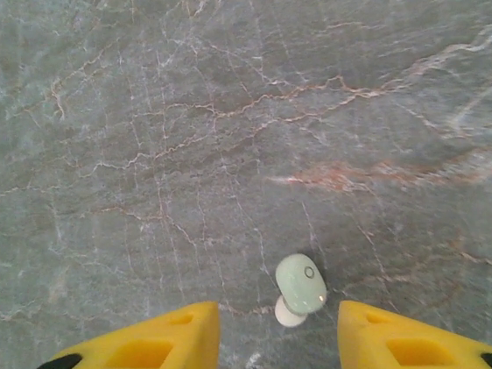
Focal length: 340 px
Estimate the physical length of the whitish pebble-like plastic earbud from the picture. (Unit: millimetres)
26mm

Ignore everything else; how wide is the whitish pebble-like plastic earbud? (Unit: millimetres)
16mm

